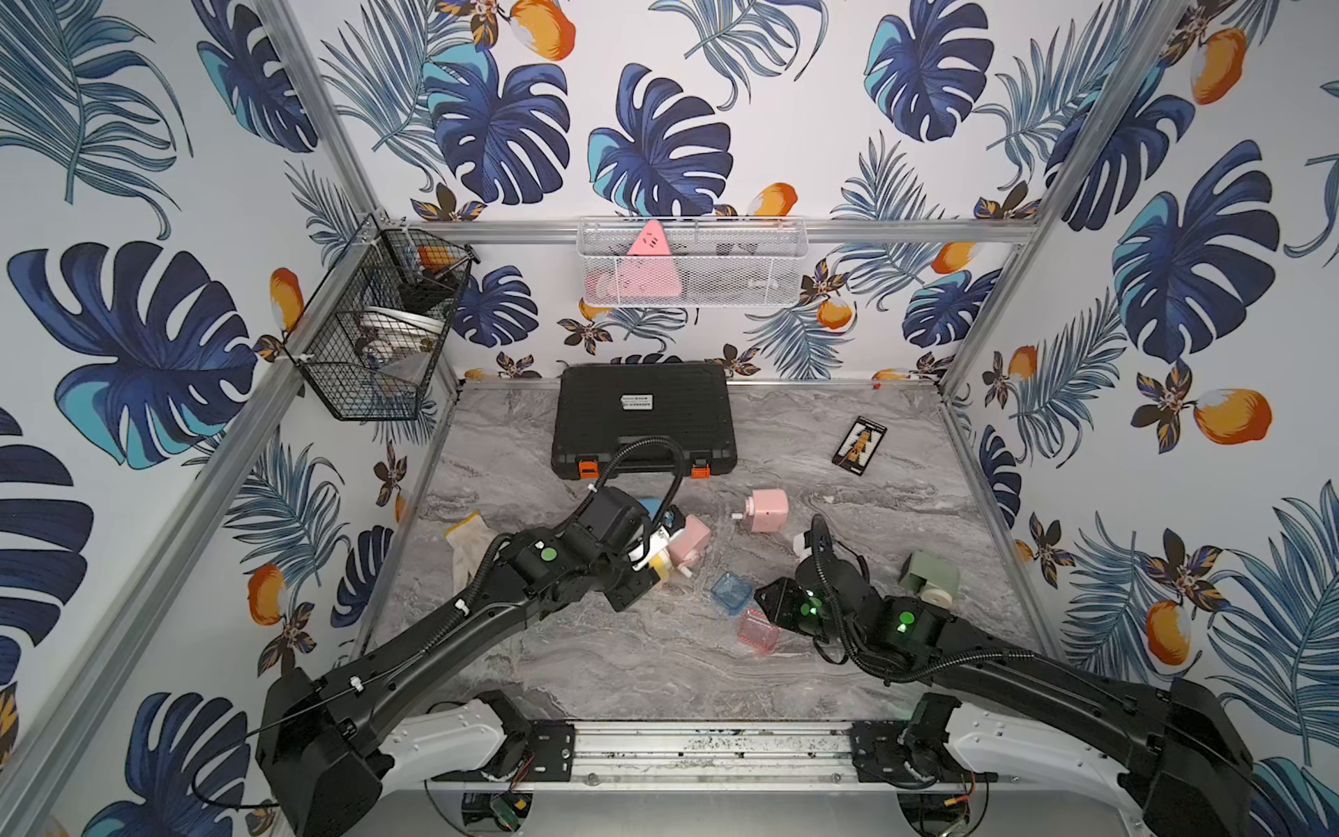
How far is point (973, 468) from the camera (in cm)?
114.0
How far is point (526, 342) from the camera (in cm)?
120.0
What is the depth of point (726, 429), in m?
1.082
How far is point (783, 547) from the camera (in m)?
0.978
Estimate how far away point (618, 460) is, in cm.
58.8
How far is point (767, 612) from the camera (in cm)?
74.6
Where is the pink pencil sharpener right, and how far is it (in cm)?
(768, 510), 93.8 cm
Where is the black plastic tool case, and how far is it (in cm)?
(678, 414), 107.8 cm
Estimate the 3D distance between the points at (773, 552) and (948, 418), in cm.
57.5
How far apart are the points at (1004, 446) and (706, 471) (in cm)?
61.9
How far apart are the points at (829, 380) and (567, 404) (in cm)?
64.5
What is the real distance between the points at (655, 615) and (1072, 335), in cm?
85.7
